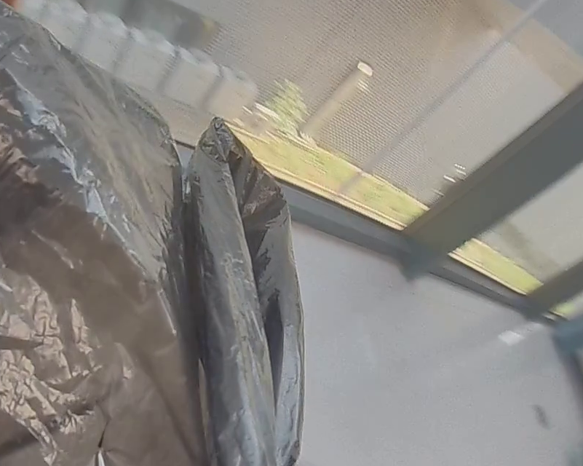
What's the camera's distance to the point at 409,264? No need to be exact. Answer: 1350 mm
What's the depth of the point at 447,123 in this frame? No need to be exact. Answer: 1037 mm
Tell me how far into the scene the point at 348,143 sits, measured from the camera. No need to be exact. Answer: 1017 mm
